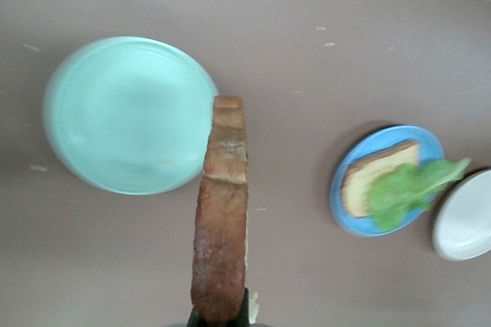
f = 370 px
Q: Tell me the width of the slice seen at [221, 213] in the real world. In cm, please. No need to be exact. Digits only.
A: 2
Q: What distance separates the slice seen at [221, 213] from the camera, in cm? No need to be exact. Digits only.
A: 13
